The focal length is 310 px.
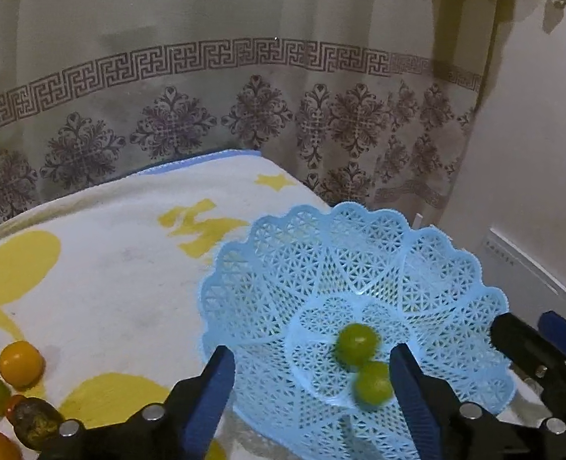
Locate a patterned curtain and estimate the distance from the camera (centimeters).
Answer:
[214, 89], 46.8 centimeters

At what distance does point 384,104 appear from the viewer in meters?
0.53

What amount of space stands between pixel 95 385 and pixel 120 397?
0.084ft

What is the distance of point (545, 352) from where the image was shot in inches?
3.35

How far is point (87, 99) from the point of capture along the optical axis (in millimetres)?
361

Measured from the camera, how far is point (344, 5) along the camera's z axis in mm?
397

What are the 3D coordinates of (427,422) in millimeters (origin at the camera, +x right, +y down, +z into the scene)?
(41, 55, 69)

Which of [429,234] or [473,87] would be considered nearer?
[429,234]

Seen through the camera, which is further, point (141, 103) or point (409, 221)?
point (409, 221)

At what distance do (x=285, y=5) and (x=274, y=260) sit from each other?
44.6 centimetres

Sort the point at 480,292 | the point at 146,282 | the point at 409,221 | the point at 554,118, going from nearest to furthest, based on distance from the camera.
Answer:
the point at 480,292 → the point at 146,282 → the point at 554,118 → the point at 409,221

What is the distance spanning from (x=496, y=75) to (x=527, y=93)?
107mm

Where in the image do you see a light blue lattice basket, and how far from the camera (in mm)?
[265,261], 240 mm

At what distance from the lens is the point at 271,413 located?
14.0 centimetres

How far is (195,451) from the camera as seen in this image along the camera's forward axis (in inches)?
2.73

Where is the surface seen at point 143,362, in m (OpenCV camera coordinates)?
(-0.106, 0.094, 0.199)

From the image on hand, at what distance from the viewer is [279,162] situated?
0.60 m

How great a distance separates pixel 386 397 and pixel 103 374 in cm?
20.5

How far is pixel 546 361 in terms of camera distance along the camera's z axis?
0.08m
